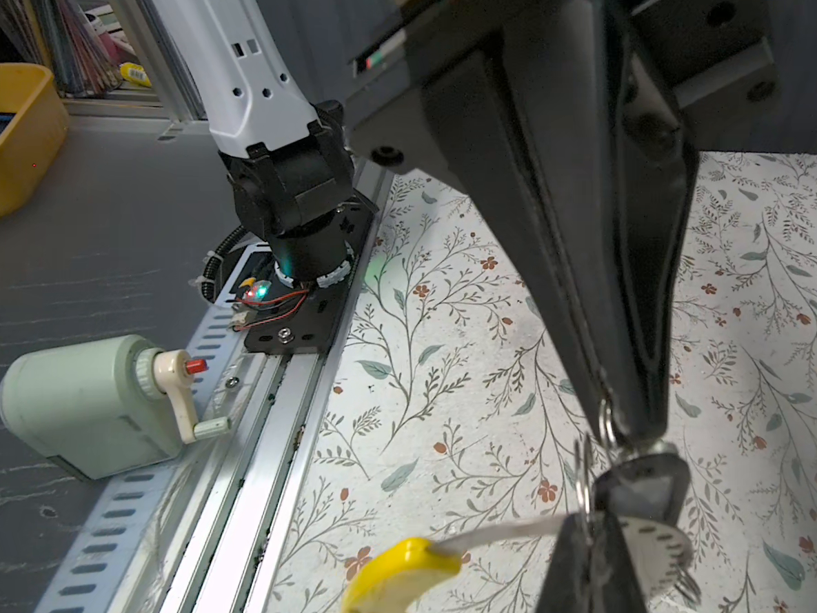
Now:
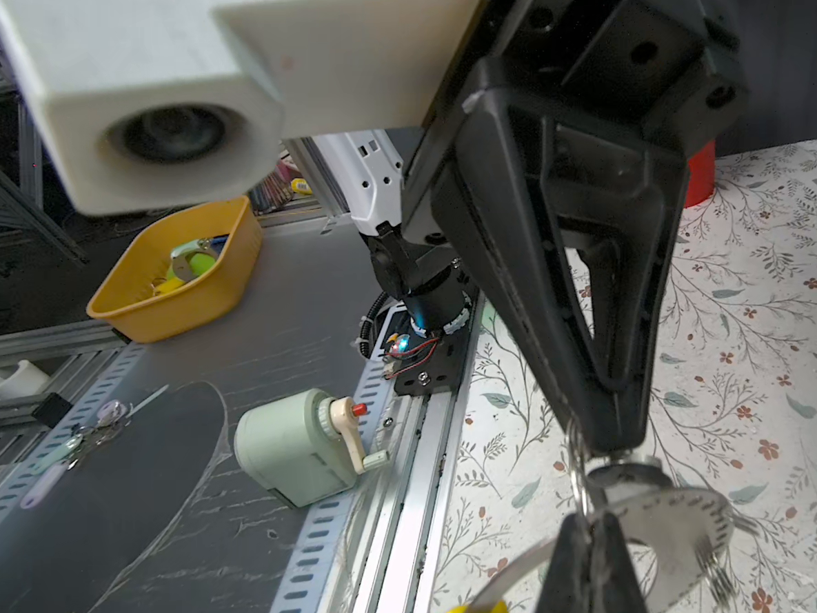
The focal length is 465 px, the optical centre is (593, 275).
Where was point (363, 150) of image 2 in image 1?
[238, 49]
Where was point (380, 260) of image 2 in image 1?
[247, 188]
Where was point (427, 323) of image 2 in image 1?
[296, 272]
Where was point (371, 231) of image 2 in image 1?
[239, 151]
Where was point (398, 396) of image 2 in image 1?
[249, 353]
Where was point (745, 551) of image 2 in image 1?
hidden
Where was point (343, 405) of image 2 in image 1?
[173, 359]
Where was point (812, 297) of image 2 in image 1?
[707, 302]
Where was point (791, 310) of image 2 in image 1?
[687, 312]
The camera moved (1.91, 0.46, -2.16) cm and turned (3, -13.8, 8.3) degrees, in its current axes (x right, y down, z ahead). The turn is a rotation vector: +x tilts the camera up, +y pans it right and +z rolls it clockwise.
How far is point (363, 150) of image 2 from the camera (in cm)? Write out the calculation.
In image 1: (238, 49)
Lens distortion: small, but non-square pixels can throw off triangulation
Depth ≈ 40.5 cm
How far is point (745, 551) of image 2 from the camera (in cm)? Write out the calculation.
In image 1: hidden, so can't triangulate
Depth ≈ 32.9 cm
